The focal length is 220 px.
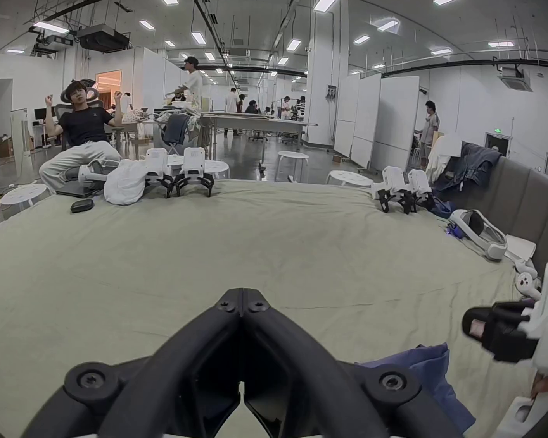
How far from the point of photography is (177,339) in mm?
67

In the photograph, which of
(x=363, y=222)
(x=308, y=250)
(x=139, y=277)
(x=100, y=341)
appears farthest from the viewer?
(x=363, y=222)

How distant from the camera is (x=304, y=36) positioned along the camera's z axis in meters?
5.234

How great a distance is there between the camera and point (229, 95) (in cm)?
605.7

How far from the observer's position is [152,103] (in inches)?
212.54

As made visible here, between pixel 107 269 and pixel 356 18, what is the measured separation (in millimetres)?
8143

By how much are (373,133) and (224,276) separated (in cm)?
393.5

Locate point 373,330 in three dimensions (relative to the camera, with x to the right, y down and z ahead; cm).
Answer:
(18.1, 20.0, 34.1)

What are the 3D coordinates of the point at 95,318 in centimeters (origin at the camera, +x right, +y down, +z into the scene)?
(-28.7, 18.0, 26.1)

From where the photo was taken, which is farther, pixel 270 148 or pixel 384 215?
pixel 270 148

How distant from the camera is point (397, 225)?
2.469 ft

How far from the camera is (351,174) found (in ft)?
5.016

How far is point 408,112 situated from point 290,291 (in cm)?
365.5

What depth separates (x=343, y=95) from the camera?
15.476ft

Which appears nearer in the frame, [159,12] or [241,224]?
[241,224]

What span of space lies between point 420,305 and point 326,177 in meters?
3.044

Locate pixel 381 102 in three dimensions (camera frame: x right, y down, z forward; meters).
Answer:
(2.036, -2.030, 3.336)

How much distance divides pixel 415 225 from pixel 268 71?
279.24 inches

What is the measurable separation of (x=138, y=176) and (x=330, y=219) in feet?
2.337

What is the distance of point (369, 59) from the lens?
19.588 feet

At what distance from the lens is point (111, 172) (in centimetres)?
71.4

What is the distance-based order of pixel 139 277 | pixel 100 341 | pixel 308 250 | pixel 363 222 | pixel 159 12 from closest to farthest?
1. pixel 100 341
2. pixel 139 277
3. pixel 308 250
4. pixel 363 222
5. pixel 159 12

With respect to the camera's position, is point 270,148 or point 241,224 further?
point 270,148
